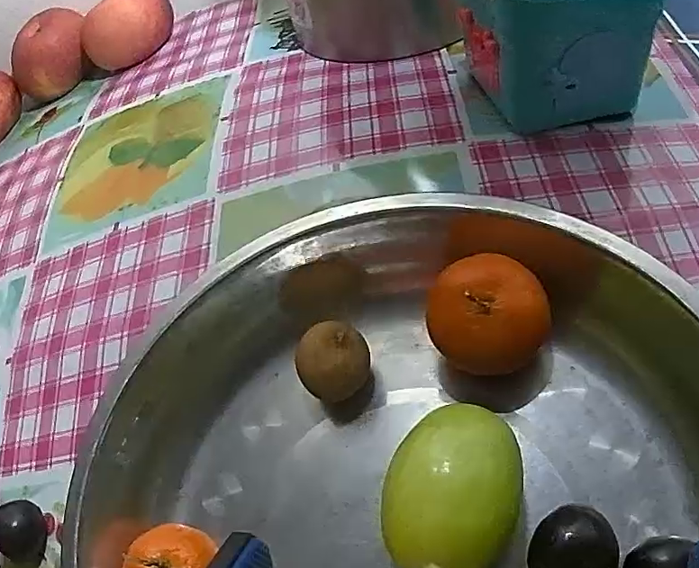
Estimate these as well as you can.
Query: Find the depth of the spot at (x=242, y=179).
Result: 0.270 metres
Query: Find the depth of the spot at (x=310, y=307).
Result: 0.204 metres
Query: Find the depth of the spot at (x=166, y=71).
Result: 0.366 metres
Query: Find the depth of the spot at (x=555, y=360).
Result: 0.177 metres
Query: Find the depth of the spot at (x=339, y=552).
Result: 0.163 metres
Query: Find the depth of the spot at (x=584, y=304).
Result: 0.172 metres
